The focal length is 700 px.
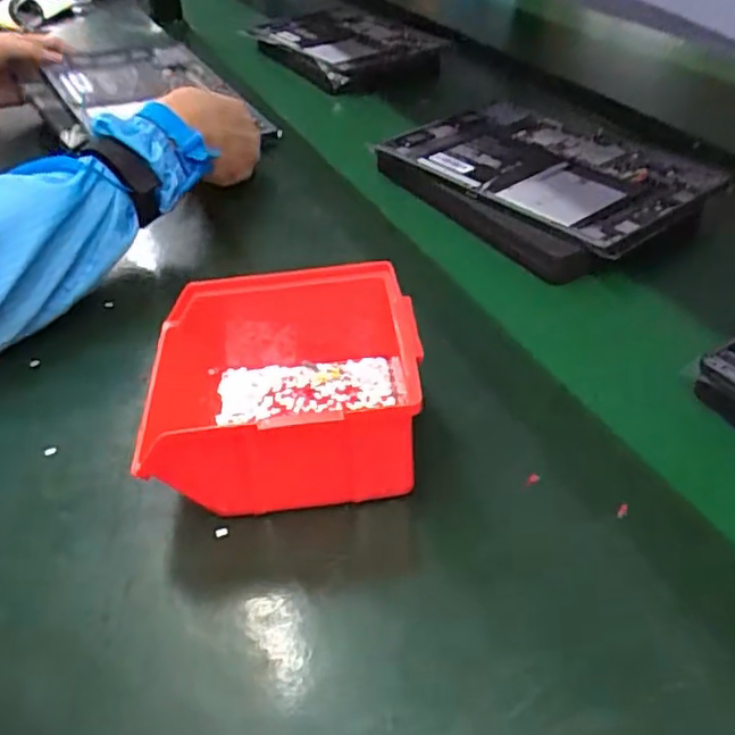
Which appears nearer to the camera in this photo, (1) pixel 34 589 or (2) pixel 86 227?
(1) pixel 34 589

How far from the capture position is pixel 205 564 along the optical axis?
32.8cm

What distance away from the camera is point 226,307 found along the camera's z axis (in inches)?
15.65

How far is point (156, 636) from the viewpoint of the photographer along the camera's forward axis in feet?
0.984

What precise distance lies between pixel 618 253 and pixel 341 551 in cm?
29.7

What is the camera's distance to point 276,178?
0.664 m

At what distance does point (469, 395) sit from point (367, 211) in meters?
0.227

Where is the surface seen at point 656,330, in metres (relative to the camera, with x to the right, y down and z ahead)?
(0.232, -0.030, 0.562)

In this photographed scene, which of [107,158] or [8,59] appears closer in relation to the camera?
[107,158]

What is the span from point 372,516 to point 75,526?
148 mm

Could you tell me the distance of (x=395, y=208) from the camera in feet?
2.065

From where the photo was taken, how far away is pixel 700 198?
0.548 meters

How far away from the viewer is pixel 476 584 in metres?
0.308

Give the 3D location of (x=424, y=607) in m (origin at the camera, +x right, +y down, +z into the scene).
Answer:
(0.024, 0.103, 0.301)

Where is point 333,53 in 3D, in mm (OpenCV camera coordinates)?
(-42, -391, 874)

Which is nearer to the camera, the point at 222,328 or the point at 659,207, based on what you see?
the point at 222,328

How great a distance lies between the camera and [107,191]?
1.540ft

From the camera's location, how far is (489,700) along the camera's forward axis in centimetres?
27.2

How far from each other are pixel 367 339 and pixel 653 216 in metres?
0.252

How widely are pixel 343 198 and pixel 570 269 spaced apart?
0.214 meters

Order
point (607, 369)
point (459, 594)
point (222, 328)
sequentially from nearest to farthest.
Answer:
point (459, 594)
point (222, 328)
point (607, 369)

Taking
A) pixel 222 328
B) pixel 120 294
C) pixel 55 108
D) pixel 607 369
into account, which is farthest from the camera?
pixel 55 108
